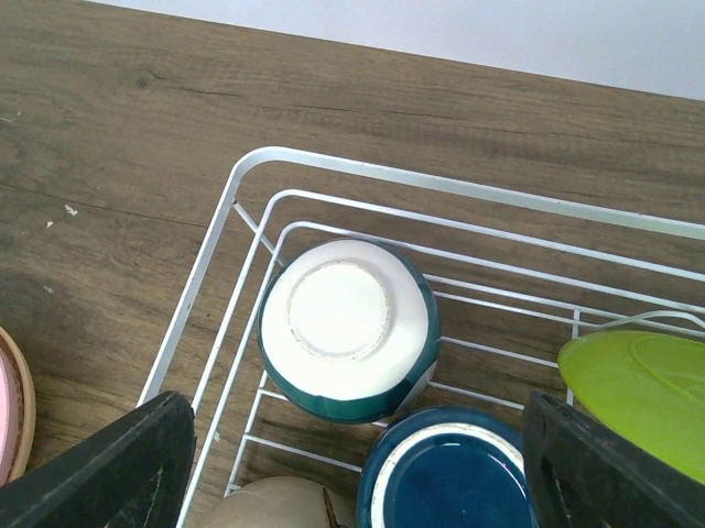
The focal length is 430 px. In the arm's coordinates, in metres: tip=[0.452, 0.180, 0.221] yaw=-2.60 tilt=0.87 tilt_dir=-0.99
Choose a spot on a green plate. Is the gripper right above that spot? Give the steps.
Green plate: at (640, 380)
Spot straight below the gripper: (368, 440)
Error right in the image ≈ 0.128 m
Error up in the image ≈ 0.027 m
Image right, in the arm's axes = (cos(yaw), sin(yaw)) = (cos(-2.60), sin(-2.60)) = (-0.857, -0.516)
Image up, in the arm's axes = (-sin(yaw), cos(yaw)) = (0.516, -0.857)
Move = error right × image right + error up × image up = 0.128 × (-0.857, -0.516) + 0.027 × (0.516, -0.857) = (-0.096, -0.089) m
Target = tip + move = (0.452, 0.180) + (-0.096, -0.089) = (0.356, 0.091) m
Distance to move = √((-0.096)² + (-0.089)²) = 0.131 m
Lined up (within 0.02 m)? 0.131 ≥ 0.02, so no
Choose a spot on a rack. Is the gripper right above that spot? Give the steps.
Rack: at (537, 305)
Spot straight below the gripper: (368, 440)
Error right in the image ≈ 0.120 m
Error up in the image ≈ 0.095 m
Image right, in the arm's axes = (cos(yaw), sin(yaw)) = (cos(-2.60), sin(-2.60)) = (-0.857, -0.516)
Image up, in the arm's axes = (-sin(yaw), cos(yaw)) = (0.516, -0.857)
Move = error right × image right + error up × image up = 0.120 × (-0.857, -0.516) + 0.095 × (0.516, -0.857) = (-0.054, -0.143) m
Target = tip + move = (0.452, 0.180) + (-0.054, -0.143) = (0.398, 0.037) m
Distance to move = √((-0.054)² + (-0.143)²) = 0.153 m
Lined up (within 0.02 m)? 0.153 ≥ 0.02, so no
